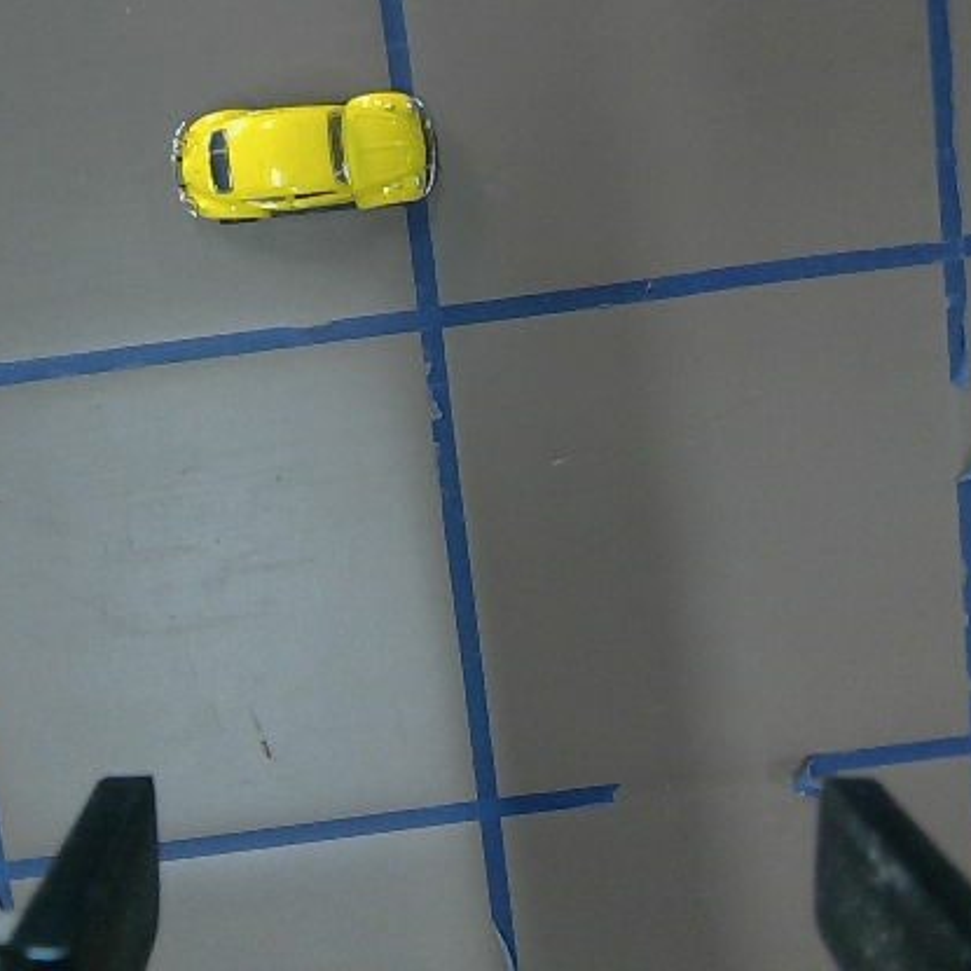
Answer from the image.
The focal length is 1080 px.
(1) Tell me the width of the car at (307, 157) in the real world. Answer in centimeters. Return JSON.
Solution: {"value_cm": 4.2}
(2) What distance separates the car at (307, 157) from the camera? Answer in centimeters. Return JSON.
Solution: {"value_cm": 45.1}
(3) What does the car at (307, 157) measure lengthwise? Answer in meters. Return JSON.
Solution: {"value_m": 0.112}
